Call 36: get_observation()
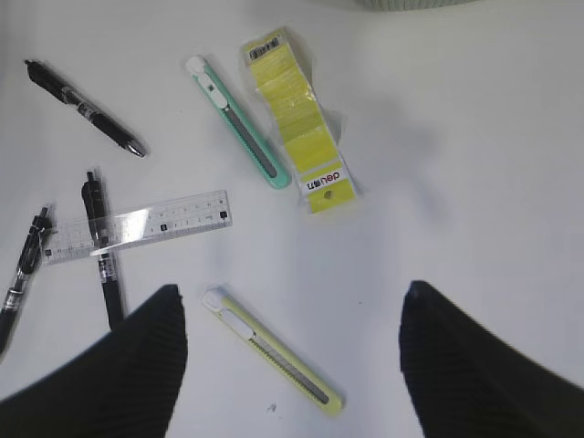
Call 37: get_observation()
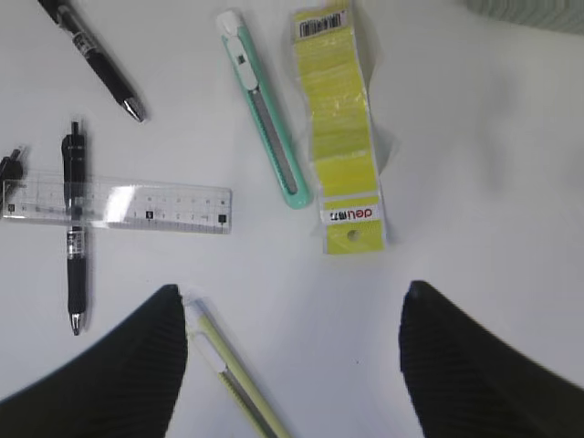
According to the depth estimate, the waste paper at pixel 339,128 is 268 mm from the camera.
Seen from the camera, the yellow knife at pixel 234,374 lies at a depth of 289 mm.
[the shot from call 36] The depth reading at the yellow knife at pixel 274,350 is 332 mm.
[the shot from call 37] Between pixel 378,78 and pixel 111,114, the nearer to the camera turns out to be pixel 378,78.
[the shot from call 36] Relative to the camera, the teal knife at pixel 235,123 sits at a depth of 350 mm.
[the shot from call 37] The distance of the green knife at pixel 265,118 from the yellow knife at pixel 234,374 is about 164 mm.
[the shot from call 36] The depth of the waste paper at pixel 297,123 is 339 mm.
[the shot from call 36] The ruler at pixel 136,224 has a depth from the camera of 368 mm.
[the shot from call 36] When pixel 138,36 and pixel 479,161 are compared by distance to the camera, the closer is pixel 479,161.
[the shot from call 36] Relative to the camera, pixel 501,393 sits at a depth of 70 mm.
